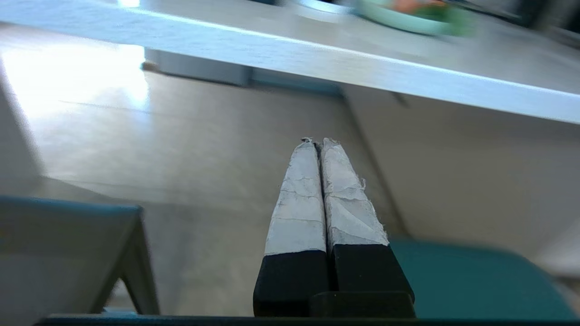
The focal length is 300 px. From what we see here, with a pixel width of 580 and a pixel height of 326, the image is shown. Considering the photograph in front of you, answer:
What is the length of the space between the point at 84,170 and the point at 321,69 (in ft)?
4.274

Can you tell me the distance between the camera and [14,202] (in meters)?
0.420

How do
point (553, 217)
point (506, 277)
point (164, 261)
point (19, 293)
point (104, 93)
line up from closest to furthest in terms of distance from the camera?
1. point (19, 293)
2. point (506, 277)
3. point (553, 217)
4. point (164, 261)
5. point (104, 93)

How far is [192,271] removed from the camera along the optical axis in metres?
1.011

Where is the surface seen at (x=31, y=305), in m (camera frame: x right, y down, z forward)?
(-0.285, 0.154, 0.323)

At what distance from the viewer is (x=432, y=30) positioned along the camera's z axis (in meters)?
0.499

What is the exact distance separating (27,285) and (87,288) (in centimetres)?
6.2

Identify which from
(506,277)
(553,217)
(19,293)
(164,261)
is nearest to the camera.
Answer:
(19,293)

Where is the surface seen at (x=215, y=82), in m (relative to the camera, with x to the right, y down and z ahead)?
(-0.535, -0.602, 2.110)

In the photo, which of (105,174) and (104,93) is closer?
(105,174)

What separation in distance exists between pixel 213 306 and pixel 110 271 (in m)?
0.644

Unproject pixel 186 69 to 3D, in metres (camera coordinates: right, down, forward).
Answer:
(-0.724, -0.679, 2.063)

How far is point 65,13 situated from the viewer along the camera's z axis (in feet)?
0.976

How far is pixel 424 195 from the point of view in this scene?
3.750 feet

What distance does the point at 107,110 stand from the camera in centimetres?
162.4

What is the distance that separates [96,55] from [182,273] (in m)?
1.856

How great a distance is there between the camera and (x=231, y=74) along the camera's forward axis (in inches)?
83.08

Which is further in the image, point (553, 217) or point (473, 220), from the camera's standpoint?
point (473, 220)

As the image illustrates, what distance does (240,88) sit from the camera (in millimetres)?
2105

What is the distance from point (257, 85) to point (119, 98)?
3.024 feet

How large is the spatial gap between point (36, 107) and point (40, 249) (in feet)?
5.124

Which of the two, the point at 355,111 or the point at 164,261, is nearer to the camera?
the point at 164,261

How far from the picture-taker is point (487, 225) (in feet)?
2.745
